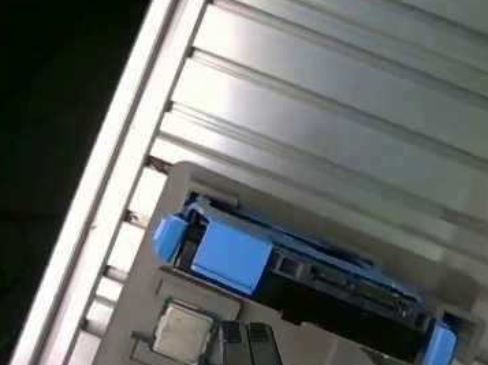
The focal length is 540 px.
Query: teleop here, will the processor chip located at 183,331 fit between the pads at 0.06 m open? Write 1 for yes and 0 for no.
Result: 1
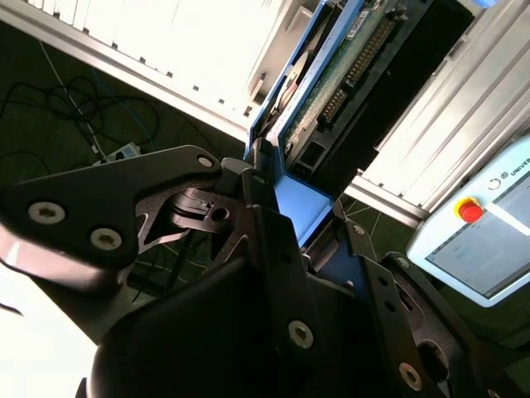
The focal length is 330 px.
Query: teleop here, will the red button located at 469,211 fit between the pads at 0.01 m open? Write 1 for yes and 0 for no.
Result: 0
